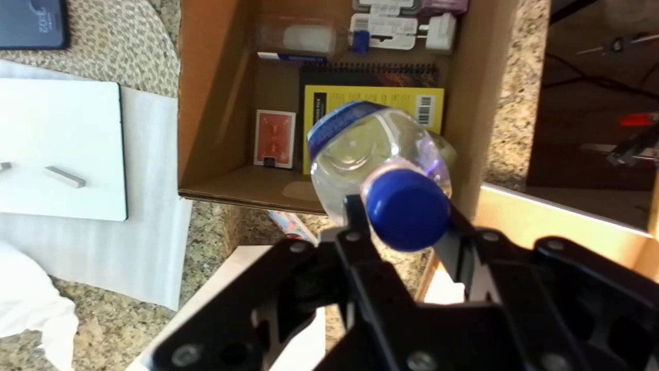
**Question:** Any box in view? (Y/N)
**Answer:** Y

**Question:** Is the camera more than 0.25 m away from the spiral notebook? (Y/N)
**Answer:** Y

**Question:** Find a blue cap and give the pixel.
**Answer:** <408, 206>

